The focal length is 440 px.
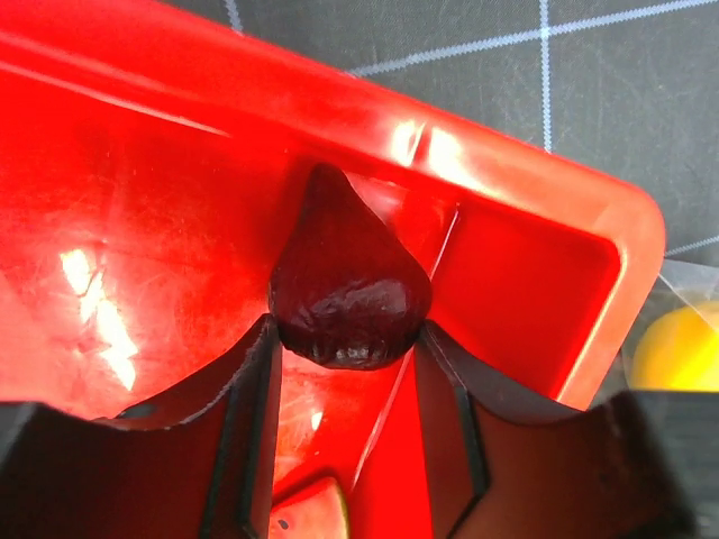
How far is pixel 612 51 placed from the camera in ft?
0.558

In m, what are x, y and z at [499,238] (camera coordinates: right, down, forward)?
(0.047, -0.011, 0.149)

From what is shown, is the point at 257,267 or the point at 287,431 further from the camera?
the point at 287,431

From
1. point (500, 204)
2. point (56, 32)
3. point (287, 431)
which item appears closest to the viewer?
point (56, 32)

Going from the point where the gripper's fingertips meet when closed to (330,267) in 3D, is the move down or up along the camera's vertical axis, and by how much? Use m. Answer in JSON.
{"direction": "up", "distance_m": 0.019}

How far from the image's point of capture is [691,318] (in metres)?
0.189

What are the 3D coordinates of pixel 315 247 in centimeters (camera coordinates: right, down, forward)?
(-1.3, -0.7, 12.8)

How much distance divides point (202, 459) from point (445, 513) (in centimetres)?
5.8

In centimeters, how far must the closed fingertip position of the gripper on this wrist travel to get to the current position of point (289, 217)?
4.6

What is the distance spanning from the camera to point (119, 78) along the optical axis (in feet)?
0.230

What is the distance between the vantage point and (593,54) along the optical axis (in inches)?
6.64

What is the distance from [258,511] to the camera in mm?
100

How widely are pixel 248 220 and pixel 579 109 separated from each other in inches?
5.40

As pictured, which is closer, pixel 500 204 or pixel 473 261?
pixel 500 204

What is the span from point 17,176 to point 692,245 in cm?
28.3

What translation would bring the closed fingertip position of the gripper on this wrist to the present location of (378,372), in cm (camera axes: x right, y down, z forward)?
(1.1, 2.5, 4.1)

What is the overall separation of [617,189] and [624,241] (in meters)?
0.013

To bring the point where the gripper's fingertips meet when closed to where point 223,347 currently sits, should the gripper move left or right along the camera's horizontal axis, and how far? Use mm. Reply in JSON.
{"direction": "left", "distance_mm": 50}

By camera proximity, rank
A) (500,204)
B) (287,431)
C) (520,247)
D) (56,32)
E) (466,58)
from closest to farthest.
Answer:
(56,32) < (500,204) < (520,247) < (466,58) < (287,431)

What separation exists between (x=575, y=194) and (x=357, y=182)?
0.278ft

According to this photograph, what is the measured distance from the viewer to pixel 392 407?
19.5cm

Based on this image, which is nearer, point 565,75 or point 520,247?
point 520,247

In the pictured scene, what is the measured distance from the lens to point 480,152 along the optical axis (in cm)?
8.7

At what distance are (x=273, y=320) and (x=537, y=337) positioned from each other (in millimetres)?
77

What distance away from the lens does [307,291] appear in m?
0.120

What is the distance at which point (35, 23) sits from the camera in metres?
0.064

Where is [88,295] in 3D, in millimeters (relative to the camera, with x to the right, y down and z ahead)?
(-95, 8, 153)
